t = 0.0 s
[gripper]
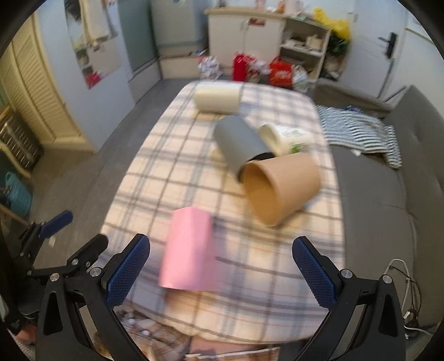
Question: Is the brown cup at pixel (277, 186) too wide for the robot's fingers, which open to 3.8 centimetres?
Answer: yes

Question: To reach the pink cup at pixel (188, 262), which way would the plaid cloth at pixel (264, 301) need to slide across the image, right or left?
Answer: left

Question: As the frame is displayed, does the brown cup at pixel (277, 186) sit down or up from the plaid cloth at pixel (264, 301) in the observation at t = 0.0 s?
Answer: up

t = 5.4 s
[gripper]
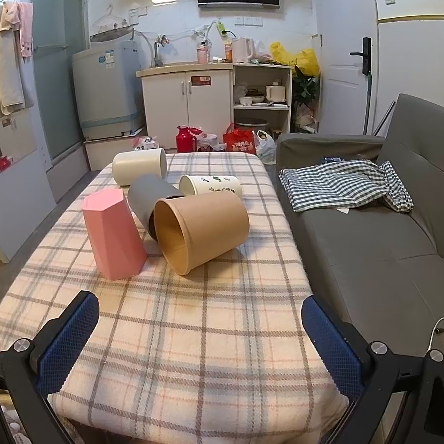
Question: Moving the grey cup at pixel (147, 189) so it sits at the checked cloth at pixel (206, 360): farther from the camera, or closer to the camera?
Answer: closer

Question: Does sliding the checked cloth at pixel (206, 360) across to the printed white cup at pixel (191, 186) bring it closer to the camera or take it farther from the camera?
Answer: farther

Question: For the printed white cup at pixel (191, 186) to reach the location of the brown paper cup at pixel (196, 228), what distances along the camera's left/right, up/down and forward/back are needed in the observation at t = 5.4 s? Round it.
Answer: right 1 centimetre, then down 6 centimetres, then back 9 centimetres

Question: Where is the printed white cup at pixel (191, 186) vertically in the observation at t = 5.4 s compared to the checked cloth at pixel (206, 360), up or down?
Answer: up

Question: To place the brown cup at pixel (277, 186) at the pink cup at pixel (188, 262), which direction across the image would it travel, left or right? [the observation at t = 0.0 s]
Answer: left

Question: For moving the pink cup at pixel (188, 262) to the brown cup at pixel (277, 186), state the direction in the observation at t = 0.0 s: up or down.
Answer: up

